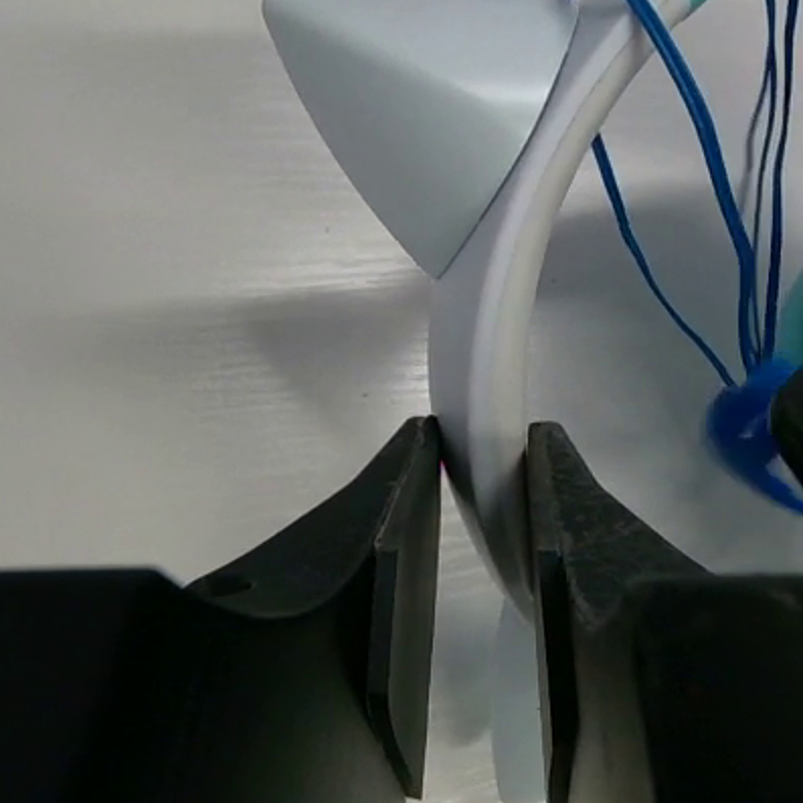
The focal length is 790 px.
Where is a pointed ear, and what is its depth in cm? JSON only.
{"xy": [423, 75], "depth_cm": 12.0}
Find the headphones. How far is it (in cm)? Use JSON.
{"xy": [460, 100], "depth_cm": 12.0}
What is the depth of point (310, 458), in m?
0.199
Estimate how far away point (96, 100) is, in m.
0.202
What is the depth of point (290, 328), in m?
0.205
